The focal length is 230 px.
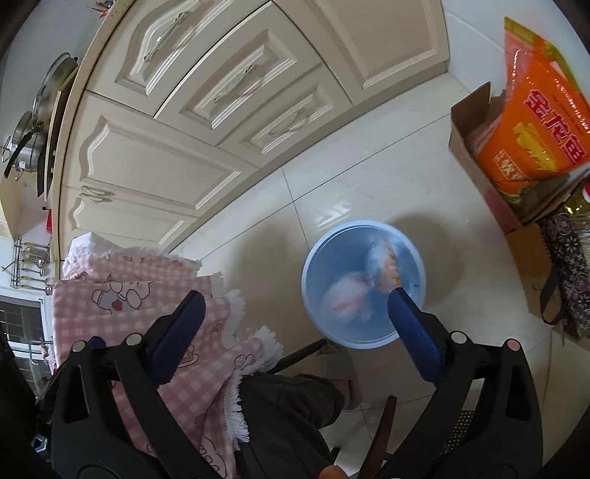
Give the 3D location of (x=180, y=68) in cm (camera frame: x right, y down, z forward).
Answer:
(-26.1, -35.7, 36.8)

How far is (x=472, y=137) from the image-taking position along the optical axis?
0.466m

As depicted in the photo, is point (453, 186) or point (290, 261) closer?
point (453, 186)

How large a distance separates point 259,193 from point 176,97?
54.7cm

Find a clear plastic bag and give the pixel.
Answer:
(347, 300)

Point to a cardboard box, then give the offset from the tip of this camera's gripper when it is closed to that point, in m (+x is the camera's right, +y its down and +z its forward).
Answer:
[476, 147], offset (0.464, -0.243, 0.298)

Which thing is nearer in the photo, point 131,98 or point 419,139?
point 131,98

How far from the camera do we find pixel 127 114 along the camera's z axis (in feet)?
1.335

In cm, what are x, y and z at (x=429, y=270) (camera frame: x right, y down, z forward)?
(38.1, 12.3, 56.8)

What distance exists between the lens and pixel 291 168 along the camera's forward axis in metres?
0.867

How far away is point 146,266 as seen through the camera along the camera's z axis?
0.422m

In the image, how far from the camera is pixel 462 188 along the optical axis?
53.7 cm

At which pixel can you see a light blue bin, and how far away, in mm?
(313, 295), 474 mm

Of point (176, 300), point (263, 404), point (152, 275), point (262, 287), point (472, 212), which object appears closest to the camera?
point (263, 404)

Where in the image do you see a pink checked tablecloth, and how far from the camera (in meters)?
(140, 295), 0.311 meters

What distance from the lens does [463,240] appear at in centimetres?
52.2

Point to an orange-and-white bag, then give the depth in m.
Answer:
[385, 267], 0.560 m

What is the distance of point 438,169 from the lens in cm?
58.4

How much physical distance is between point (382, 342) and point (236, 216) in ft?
2.636

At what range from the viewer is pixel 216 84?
449mm

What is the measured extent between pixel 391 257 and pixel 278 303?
1.502 feet

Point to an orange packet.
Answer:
(535, 140)

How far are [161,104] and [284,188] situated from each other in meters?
0.550
